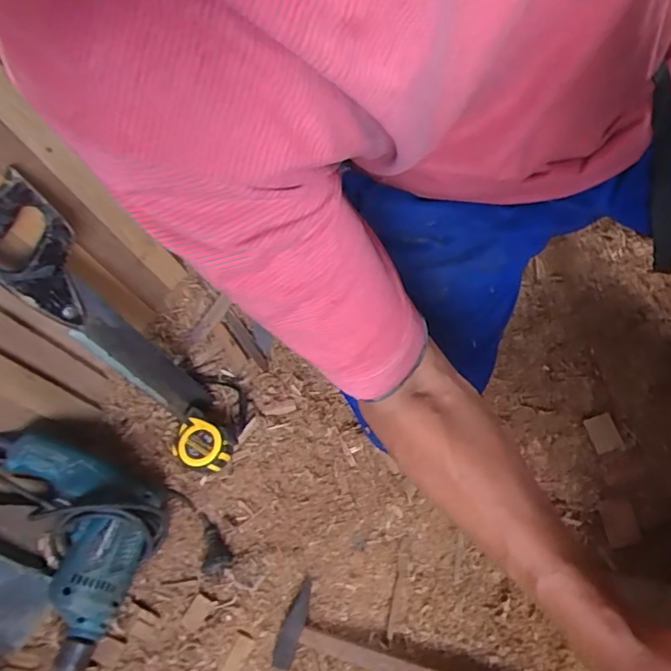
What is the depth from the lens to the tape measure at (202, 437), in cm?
70.2
